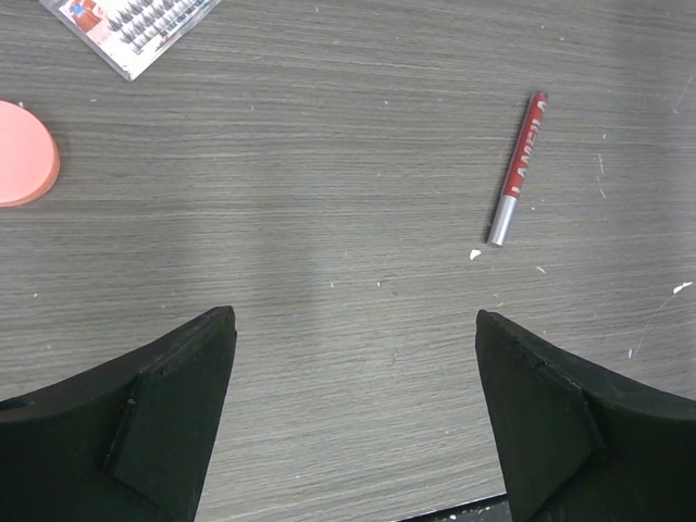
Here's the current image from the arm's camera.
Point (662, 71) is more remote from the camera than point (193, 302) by 5.3 inches.
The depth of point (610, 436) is 2.7 inches.
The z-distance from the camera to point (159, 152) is 11.4 inches.
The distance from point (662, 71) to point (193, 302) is 18.1 inches.
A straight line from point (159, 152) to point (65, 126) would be 2.0 inches long.
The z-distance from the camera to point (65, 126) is 10.8 inches.
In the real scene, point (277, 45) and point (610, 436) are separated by 12.3 inches, point to point.
